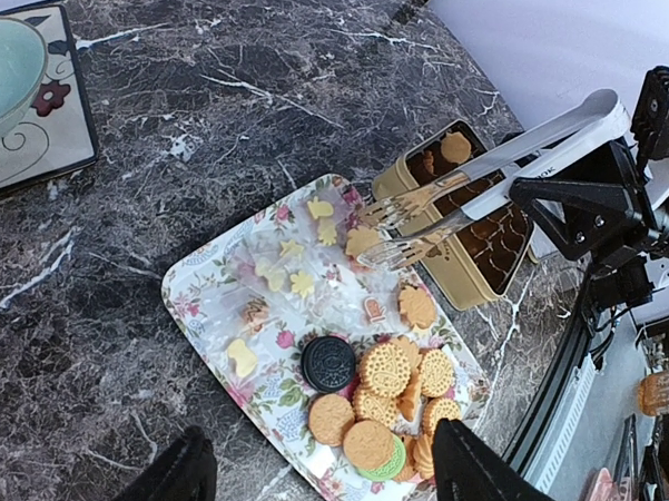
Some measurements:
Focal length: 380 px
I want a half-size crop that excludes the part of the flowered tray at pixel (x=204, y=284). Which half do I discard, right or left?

left

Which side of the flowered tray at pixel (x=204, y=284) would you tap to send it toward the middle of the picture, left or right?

left

